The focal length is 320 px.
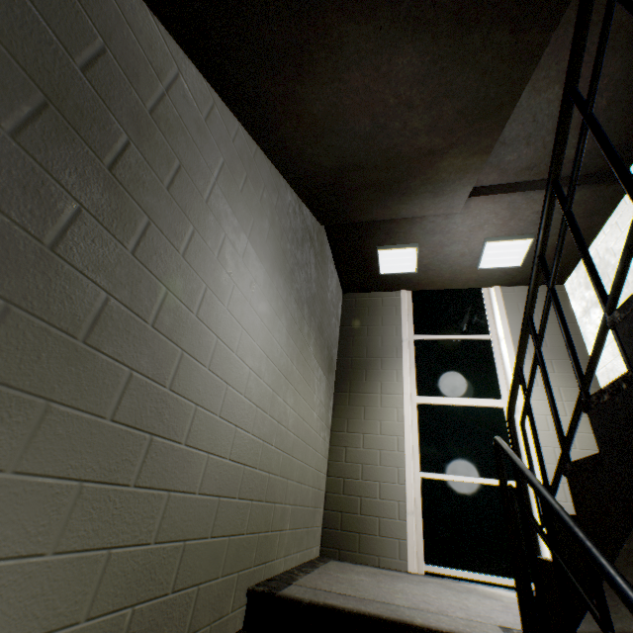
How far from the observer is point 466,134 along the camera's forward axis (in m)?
1.96

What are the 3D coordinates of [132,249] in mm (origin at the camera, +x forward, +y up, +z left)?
(1068, 225, 623)

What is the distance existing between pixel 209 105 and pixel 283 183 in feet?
3.31

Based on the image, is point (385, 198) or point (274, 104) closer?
point (274, 104)

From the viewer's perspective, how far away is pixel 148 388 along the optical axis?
1.13 meters

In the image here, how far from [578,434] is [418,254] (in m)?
2.60

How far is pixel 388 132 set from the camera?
193 cm

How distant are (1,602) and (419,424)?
12.6ft

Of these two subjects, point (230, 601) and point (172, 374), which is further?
point (230, 601)

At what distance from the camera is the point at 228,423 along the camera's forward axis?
64.6 inches

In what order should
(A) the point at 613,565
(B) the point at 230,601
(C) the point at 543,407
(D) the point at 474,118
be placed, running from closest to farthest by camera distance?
(A) the point at 613,565 < (B) the point at 230,601 < (D) the point at 474,118 < (C) the point at 543,407

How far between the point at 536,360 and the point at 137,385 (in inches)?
73.2

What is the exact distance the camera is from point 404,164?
91.7 inches

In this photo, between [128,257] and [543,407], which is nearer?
[128,257]

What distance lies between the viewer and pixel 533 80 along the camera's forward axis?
2.74 metres

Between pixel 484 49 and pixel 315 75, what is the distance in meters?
0.74

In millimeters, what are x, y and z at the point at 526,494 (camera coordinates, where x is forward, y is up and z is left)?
(1851, -1038, -1229)

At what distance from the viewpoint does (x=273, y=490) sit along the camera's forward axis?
7.16ft

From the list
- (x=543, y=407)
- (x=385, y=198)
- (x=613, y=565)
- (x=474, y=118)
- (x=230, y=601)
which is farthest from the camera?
(x=543, y=407)

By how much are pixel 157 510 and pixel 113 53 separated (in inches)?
61.3

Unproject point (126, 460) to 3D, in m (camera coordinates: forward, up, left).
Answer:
(1.03, -0.47, 0.62)

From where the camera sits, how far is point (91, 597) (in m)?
0.90

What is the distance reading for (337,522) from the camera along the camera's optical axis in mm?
3414
